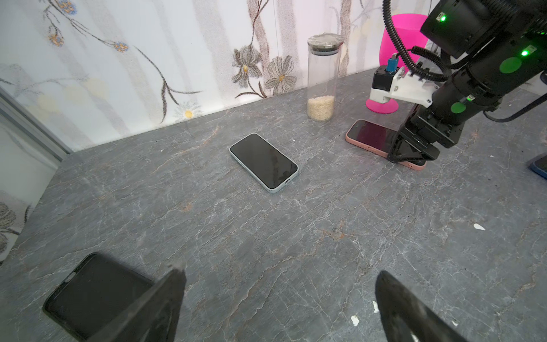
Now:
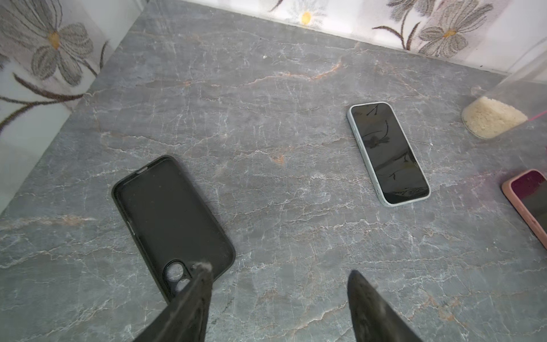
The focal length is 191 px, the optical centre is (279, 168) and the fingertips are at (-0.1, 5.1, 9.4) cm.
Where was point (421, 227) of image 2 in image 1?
[303, 191]
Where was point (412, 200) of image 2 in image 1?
[288, 178]
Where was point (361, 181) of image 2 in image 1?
[252, 187]
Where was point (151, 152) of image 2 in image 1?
[78, 260]
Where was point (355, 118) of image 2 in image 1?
[233, 152]
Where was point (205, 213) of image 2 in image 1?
[133, 277]
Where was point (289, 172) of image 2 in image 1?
[197, 211]
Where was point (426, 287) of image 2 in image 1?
[319, 226]
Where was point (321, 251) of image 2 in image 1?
[235, 248]
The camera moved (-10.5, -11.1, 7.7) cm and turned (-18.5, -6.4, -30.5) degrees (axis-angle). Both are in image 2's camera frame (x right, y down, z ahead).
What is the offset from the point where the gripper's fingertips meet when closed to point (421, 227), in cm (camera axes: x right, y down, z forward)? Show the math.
Same point in image 1: (303, 191)
Lens distortion: small
Without the rotation = (303, 191) rotated by (18.5, 6.4, 30.5) degrees = (325, 146)
Shift in x = 325 - 421 = -96 px
Pixels from centre = 325 - 279 = 46 px
Depth = (focal length * move right - pixels from centre * move ahead) / shift = (191 * (-10.5) - 46 * 7.7) / (-96) = (-2005.5 - 354.2) / (-96) = -2359.7 / (-96) = 24.6 cm
Right of the camera ~ 18.3 cm
Down from the camera ~ 7.1 cm
From the fingertips = (right, down, depth) - fingertips = (18.3, 7.1, 24.6) - (-0.1, 5.1, 9.4) = (18.4, 2.0, 15.2) cm
If I closed now, would that point be between the fingertips? no
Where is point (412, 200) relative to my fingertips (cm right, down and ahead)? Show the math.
Same point in image 1: (288, 178)
Lens distortion: small
Without the rotation = (288, 178) rotated by (18.5, 6.4, 30.5) degrees = (319, 127)
Shift in x = 319 - 412 = -93 px
Pixels from centre = 319 - 279 = 40 px
Depth = (focal length * move right - pixels from centre * move ahead) / shift = (191 * (-10.5) - 40 * 7.7) / (-93) = (-2005.5 - 308) / (-93) = -2313.5 / (-93) = 24.9 cm
Right of the camera ~ 17.3 cm
Down from the camera ~ 3.8 cm
From the fingertips = (right, down, depth) - fingertips = (17.3, 3.8, 24.9) - (-0.1, 5.1, 9.4) = (17.4, -1.3, 15.5) cm
If I closed now, would that point be between the fingertips? no
